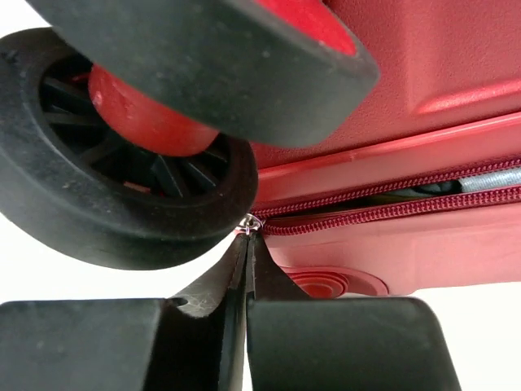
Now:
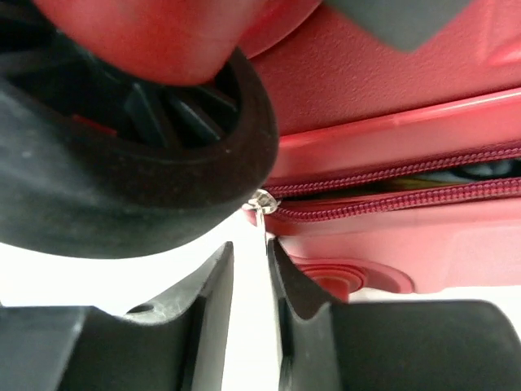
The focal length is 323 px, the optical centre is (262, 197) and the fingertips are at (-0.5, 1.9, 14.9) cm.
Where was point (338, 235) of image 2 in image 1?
[317, 246]
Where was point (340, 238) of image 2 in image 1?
[320, 248]
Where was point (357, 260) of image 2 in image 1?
[337, 267]
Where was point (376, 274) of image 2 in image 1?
[355, 280]
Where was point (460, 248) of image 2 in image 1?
[420, 253]
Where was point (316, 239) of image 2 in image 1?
[298, 249]
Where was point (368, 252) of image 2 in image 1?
[345, 260]
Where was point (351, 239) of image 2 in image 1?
[329, 249]
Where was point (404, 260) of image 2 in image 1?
[377, 266]
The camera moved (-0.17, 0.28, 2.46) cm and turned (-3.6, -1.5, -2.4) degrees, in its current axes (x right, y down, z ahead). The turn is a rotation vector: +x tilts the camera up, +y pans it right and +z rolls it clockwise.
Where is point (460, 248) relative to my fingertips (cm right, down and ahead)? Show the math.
In image 1: (420, 253)
Lens distortion: small
Without the rotation = (420, 253) rotated by (3.6, 1.5, 2.4) degrees = (427, 240)
Disparity in x = 427 − 460 = -33 px
Pixels from centre = 427 − 262 = 165 px
Depth = (focal length × move right − pixels from centre × move ahead) / disparity = (323 × (-0.17) − 165 × 2.46) / (-33) = (-54.91 − 405.9) / (-33) = -460.81 / (-33) = 14.0 cm
Right of the camera = (x − centre x) × depth / focal length = (460 − 262) × 14.0 / 323 = 8.6 cm
Down from the camera = (y − centre y) × depth / focal length = (248 − 197) × 14.0 / 323 = 2.2 cm
Offset = (right, down, depth) − fingertips = (8.6, 2.2, 14.0) − (-0.5, 1.9, 14.9) = (9.1, 0.3, -0.9) cm
Between the fingers? no
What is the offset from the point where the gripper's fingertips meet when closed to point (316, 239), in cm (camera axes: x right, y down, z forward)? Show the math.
In image 1: (298, 249)
Lens distortion: small
Without the rotation = (298, 249) rotated by (3.6, 1.5, 2.4) degrees = (304, 230)
Disparity in x = 304 − 316 = -12 px
Pixels from centre = 304 − 262 = 42 px
Depth = (focal length × move right − pixels from centre × move ahead) / disparity = (323 × (-0.17) − 42 × 2.46) / (-12) = (-54.91 − 103.32) / (-12) = -158.23 / (-12) = 13.2 cm
Right of the camera = (x − centre x) × depth / focal length = (316 − 262) × 13.2 / 323 = 2.2 cm
Down from the camera = (y − centre y) × depth / focal length = (239 − 197) × 13.2 / 323 = 1.7 cm
Offset = (right, down, depth) − fingertips = (2.2, 1.7, 13.2) − (-0.5, 1.9, 14.9) = (2.7, -0.2, -1.7) cm
Between the fingers? maybe
